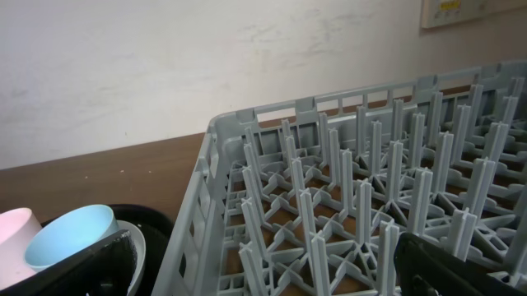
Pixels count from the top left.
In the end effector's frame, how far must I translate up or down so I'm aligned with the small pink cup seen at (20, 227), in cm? 11.5 cm down.
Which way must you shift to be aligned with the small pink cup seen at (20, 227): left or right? Left.
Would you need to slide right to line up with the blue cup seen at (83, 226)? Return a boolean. False
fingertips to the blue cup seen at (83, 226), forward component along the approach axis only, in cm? 15.1 cm.
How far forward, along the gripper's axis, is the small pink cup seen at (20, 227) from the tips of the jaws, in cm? 13.8 cm.
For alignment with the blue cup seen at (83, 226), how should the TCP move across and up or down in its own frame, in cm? 19.3 cm left / 12.6 cm down.
